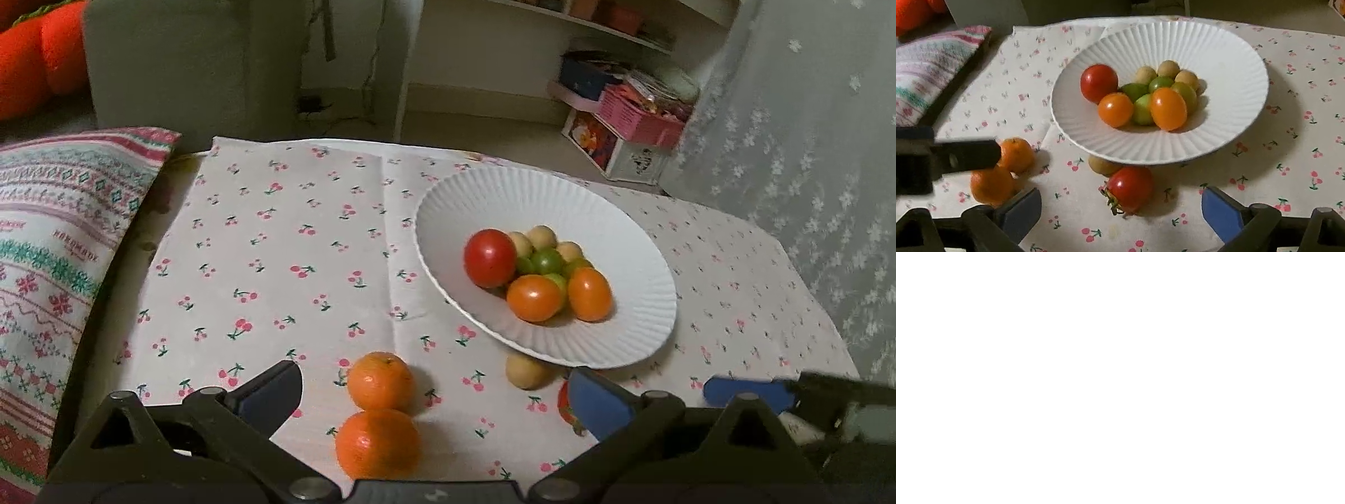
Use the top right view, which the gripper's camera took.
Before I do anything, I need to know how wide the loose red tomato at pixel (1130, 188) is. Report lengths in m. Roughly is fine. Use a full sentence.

The physical width of the loose red tomato at pixel (1130, 188) comes out to 0.03 m.

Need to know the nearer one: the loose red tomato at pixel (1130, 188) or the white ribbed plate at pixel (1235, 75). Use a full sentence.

Of the loose red tomato at pixel (1130, 188) and the white ribbed plate at pixel (1235, 75), the shallower in depth is the loose red tomato.

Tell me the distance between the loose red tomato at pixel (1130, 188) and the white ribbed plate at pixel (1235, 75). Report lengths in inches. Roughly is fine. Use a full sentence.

Measured in 3D, the distance from the loose red tomato at pixel (1130, 188) to the white ribbed plate at pixel (1235, 75) is 6 in.

